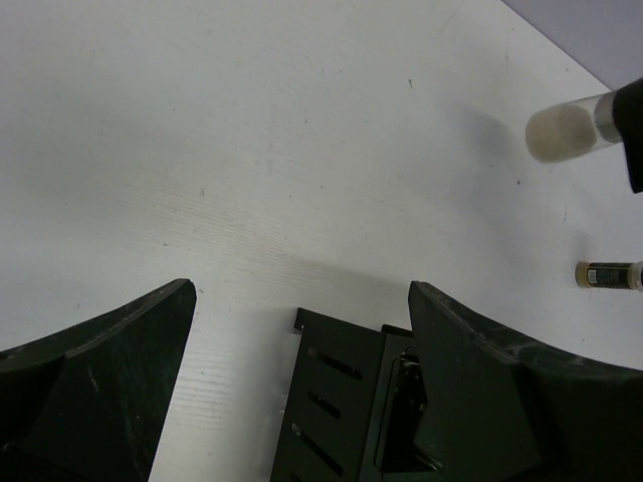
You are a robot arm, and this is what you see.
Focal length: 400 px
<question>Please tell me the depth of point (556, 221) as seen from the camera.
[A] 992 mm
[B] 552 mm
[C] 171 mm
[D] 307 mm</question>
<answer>[B]</answer>
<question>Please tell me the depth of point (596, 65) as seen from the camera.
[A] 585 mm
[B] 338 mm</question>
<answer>[A]</answer>
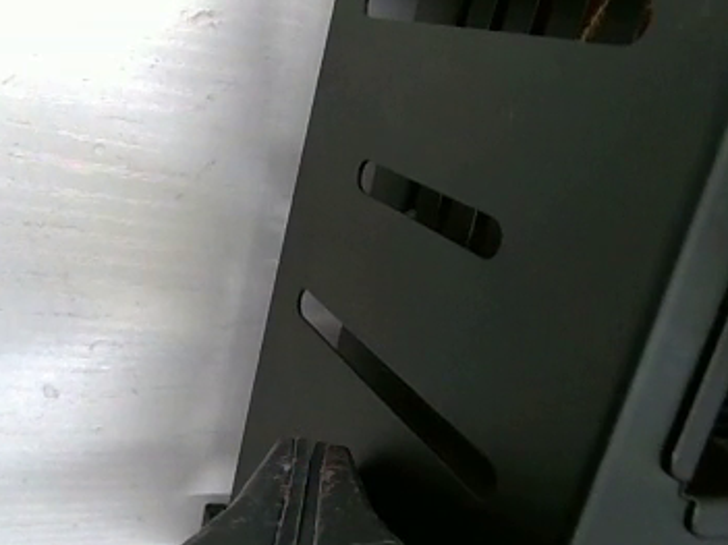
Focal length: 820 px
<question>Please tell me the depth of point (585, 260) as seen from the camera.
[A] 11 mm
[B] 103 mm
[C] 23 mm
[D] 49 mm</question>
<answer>[B]</answer>
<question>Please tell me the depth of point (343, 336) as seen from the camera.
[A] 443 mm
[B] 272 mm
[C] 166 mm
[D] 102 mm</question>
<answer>[C]</answer>
